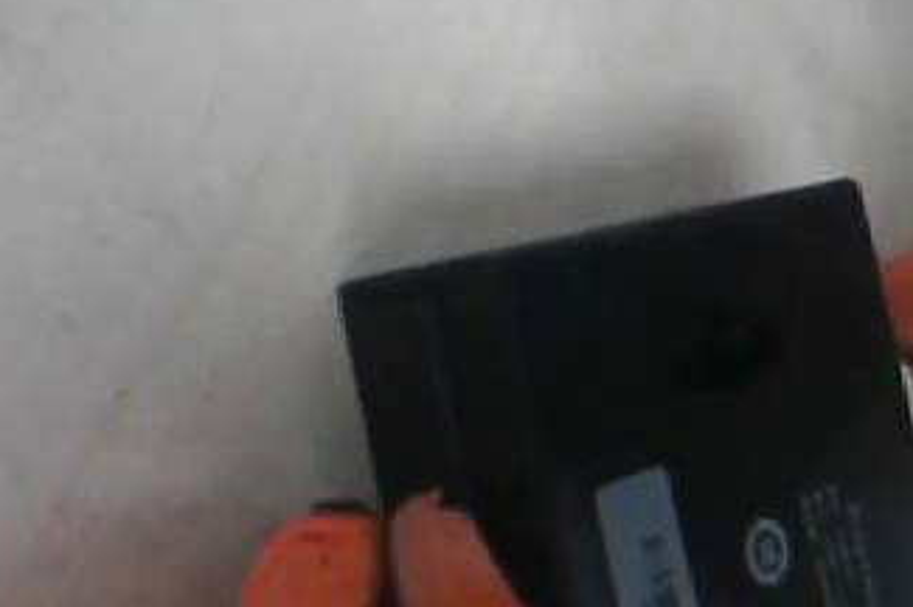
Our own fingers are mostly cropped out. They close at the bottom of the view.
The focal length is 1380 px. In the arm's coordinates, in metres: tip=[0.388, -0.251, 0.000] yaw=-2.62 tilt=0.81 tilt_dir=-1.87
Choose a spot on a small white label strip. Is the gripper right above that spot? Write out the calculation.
Small white label strip: at (636, 507)
Spot straight below the gripper: (306, 590)
Offset right in the picture ≈ 0.016 m
Offset up in the picture ≈ 0.008 m
Picture right, in the arm's axes = (cos(yaw), sin(yaw)) = (cos(-2.62), sin(-2.62)) = (-0.867, -0.498)
Picture up, in the arm's axes = (-sin(yaw), cos(yaw)) = (0.498, -0.867)
Move = offset right × picture right + offset up × picture up = 0.016 × (-0.867, -0.498) + 0.008 × (0.498, -0.867) = (-0.010, -0.015) m
Goal = tip + move = (0.388, -0.251) + (-0.010, -0.015) = (0.378, -0.266) m
Length of the move = √((-0.010)² + (-0.015)²) = 0.018 m
Lined up (within 0.02 m)? 0.018 < 0.02, so yes
